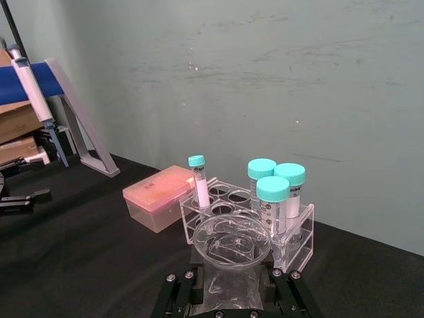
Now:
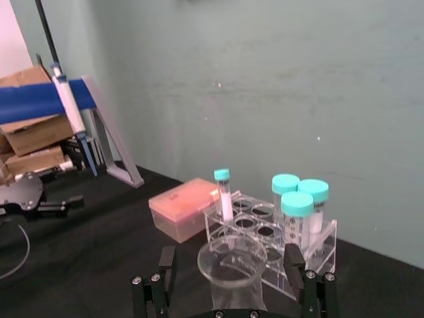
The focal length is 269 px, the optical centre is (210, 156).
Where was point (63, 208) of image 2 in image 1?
[27, 203]
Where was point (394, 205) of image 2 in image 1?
[369, 186]
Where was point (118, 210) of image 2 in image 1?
[91, 202]
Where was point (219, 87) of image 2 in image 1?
[196, 71]
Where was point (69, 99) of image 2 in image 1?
[31, 85]
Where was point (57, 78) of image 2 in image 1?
[16, 61]
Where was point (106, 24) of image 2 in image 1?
[74, 4]
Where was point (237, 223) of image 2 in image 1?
[214, 210]
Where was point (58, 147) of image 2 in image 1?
[31, 138]
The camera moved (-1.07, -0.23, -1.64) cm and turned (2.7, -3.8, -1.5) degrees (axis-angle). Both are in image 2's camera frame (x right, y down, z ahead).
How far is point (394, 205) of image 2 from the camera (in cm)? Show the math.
In image 1: (369, 186)
Lens distortion: small
With the camera's turn undone = (369, 186) rotated by (-2.7, 3.8, 1.5) degrees = (394, 205)
Parallax in x = 394 − 394 = 0 px, too small to triangulate
Depth by eye ≈ 58.9 cm
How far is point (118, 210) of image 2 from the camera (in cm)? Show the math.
In image 1: (91, 202)
Lens distortion: small
With the camera's turn undone = (91, 202) rotated by (-2.7, 3.8, 1.5) degrees = (110, 211)
Parallax in x = 110 − 118 = -8 px, too small to triangulate
Depth by eye ≈ 55.5 cm
